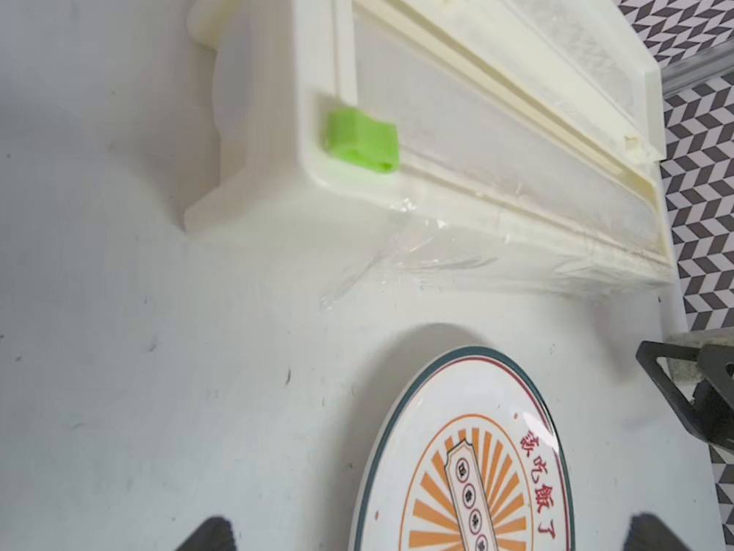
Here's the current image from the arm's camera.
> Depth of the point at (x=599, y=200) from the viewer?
0.317 m
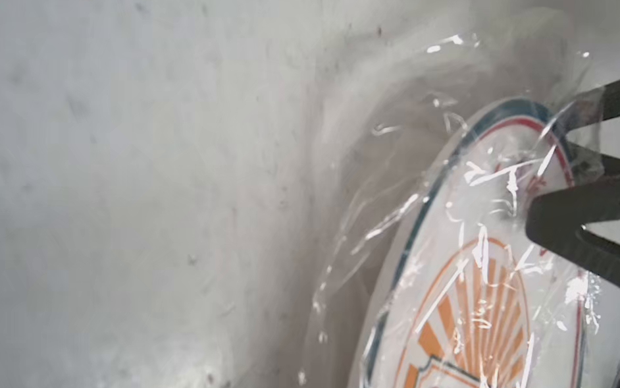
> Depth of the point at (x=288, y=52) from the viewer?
0.086 m
